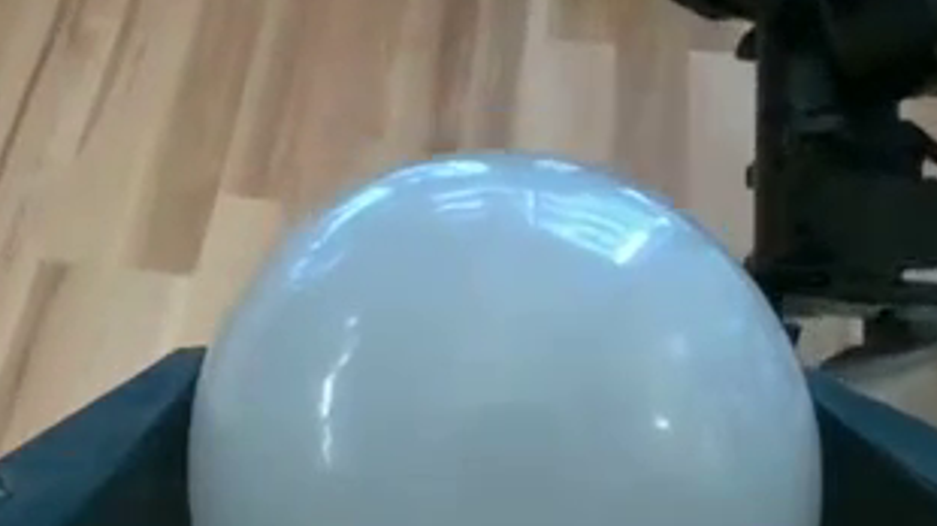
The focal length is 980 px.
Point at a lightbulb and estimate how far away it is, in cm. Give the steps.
Pixel: (503, 421)
Endpoints: (191, 459), (817, 459)
Apparent size = 817 - 191 = 626 px
Physical size ~ 5.4 cm
Depth = focal length * physical size / apparent size = 980 * 5.4 / 626 = 8.5 cm
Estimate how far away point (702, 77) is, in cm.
61.1
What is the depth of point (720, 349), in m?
0.08
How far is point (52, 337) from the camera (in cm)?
52.4
